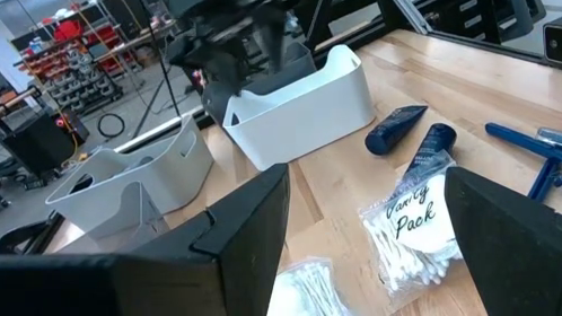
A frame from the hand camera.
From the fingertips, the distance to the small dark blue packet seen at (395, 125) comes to thirty centimetres.
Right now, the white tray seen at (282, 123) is thirty-three centimetres from the gripper tips.
